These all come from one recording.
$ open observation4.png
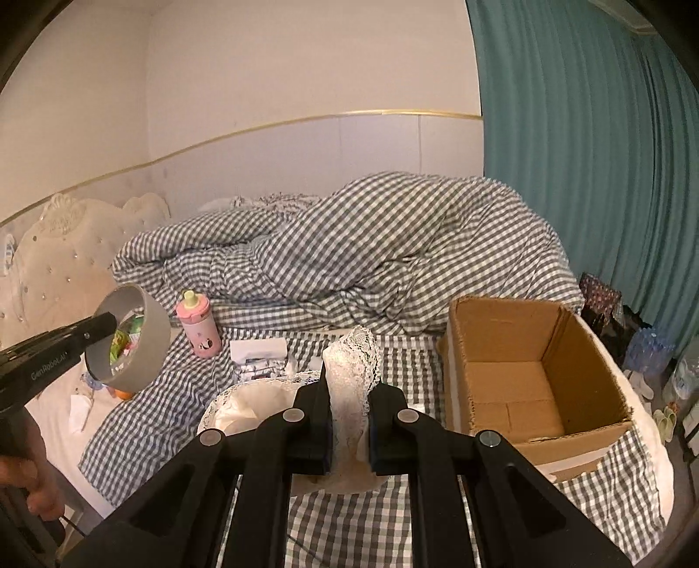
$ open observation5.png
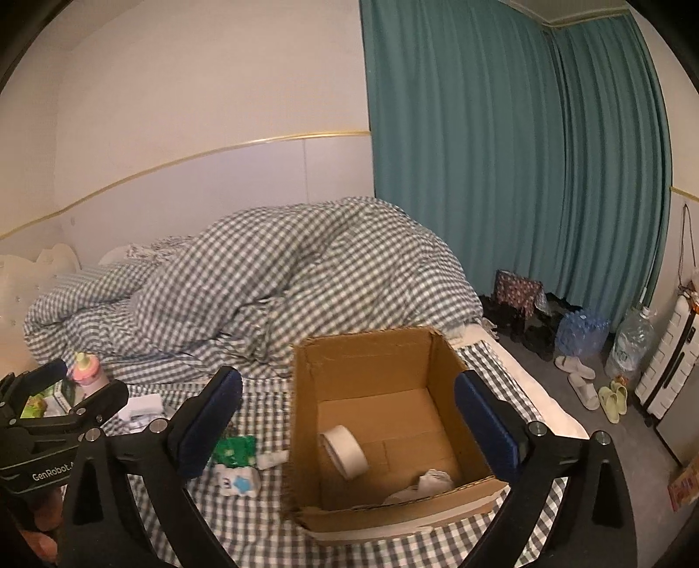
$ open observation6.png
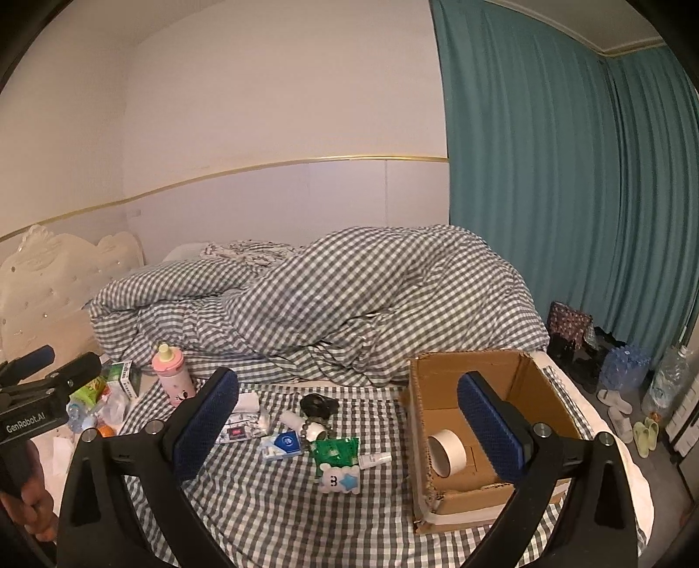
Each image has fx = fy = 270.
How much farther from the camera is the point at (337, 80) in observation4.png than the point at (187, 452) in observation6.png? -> 96.8 centimeters
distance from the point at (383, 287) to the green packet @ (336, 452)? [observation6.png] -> ~34.7 centimeters
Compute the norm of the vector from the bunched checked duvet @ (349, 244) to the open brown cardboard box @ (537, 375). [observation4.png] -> ~46.0 centimeters
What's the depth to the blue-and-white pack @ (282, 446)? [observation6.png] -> ~42.5 centimeters
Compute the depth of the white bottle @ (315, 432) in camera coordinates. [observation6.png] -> ~44.3 centimeters
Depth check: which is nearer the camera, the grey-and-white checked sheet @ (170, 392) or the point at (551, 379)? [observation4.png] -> The point at (551, 379)
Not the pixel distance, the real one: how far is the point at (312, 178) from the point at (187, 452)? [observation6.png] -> ~137.3 centimeters
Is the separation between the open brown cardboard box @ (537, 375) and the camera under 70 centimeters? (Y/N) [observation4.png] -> Y
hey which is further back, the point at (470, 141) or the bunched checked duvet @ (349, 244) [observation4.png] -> The point at (470, 141)
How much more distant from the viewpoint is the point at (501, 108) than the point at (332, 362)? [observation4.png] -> ~87.7 centimeters
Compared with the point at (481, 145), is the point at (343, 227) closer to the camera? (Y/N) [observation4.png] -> Y
